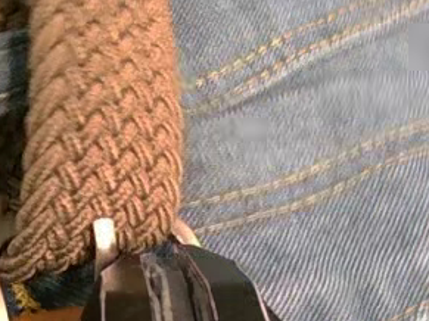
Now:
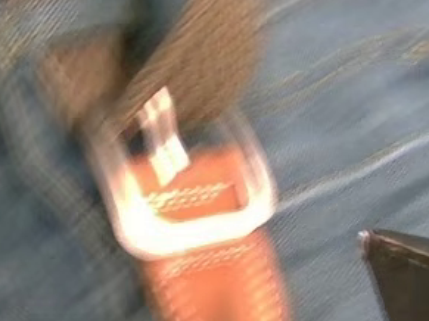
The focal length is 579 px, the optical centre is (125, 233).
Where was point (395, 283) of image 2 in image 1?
on the gripper
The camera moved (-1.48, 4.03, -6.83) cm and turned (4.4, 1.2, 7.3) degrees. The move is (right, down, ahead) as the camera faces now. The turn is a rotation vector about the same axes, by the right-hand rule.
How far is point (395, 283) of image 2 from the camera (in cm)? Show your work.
Match in image 1: it moves with the camera, so can't triangulate
Depth by eye ≈ 9.2 cm
